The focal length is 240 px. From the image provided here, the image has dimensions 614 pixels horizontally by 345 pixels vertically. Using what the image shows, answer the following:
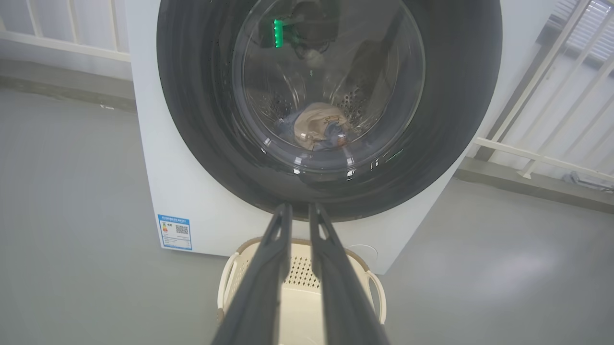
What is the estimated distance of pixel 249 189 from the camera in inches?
16.79

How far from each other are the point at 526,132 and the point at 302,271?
1534 mm

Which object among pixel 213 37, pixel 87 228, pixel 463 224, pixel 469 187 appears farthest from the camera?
pixel 469 187

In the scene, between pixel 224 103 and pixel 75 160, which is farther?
pixel 75 160

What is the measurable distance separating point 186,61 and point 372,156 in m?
0.34

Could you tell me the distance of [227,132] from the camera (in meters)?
0.38

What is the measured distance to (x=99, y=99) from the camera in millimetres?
1121

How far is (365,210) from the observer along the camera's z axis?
0.45 m

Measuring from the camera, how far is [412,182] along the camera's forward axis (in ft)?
1.38

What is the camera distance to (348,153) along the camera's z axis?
0.48m

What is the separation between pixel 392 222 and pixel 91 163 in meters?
1.00

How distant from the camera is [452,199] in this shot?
1.22 meters

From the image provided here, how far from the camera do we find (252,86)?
0.40 m

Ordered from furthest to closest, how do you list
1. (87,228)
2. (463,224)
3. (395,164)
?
1. (463,224)
2. (87,228)
3. (395,164)

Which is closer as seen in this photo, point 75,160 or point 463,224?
point 75,160

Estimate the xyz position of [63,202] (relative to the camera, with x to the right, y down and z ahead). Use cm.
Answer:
(-69.7, 5.1, 62.9)

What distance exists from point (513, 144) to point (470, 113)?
1.37 metres

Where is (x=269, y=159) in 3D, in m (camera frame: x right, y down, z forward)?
(-0.070, -0.045, 0.425)

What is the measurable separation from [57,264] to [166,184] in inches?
13.07

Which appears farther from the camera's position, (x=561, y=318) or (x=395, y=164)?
(x=561, y=318)

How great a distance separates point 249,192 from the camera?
16.94 inches

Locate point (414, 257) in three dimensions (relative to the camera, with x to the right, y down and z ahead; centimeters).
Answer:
(36.3, 24.9, 79.3)

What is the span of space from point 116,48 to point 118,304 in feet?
3.82
